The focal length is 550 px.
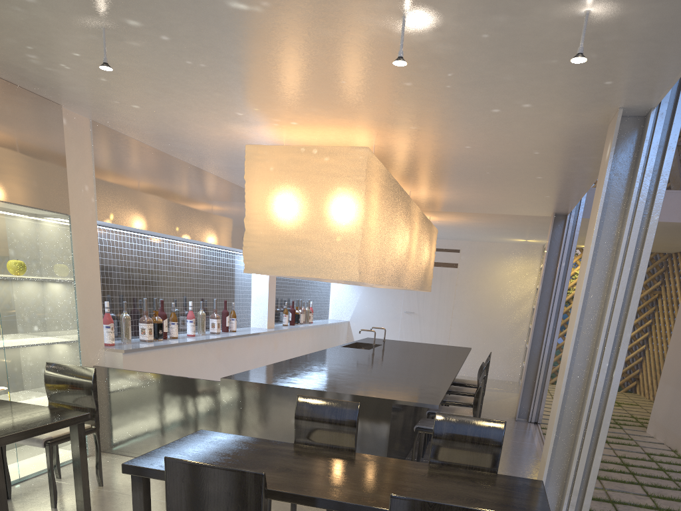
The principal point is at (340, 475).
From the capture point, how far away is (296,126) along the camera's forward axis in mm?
1852

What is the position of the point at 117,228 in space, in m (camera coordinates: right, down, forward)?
(-0.97, -1.07, 2.37)

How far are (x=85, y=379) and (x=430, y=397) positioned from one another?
1.18 meters

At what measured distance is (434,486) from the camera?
1.22 m

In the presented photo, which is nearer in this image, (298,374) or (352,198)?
(352,198)

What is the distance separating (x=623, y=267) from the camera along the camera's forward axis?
1.55m

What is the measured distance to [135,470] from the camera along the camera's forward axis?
1.20 meters

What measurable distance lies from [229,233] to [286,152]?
1.30 m

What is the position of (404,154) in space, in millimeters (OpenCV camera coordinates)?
(247, -1236, 2109)

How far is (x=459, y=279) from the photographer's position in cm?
516

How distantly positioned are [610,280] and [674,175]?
109 inches

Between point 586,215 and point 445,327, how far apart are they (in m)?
2.12

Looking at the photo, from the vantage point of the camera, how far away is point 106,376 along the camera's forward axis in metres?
2.18

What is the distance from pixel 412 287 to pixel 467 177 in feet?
2.52

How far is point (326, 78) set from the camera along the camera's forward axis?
4.62 ft

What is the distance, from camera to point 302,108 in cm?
165

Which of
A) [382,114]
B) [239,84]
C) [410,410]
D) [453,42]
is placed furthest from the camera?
[410,410]

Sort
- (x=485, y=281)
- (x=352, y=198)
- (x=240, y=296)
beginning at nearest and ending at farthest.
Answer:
(x=352, y=198), (x=240, y=296), (x=485, y=281)

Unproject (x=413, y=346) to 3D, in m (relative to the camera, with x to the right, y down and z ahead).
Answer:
(0.52, -0.91, 3.88)

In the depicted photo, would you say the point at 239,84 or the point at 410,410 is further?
the point at 410,410

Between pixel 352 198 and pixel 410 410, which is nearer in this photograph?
pixel 352 198

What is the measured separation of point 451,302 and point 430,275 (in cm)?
145

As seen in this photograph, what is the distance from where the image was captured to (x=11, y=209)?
1.70m
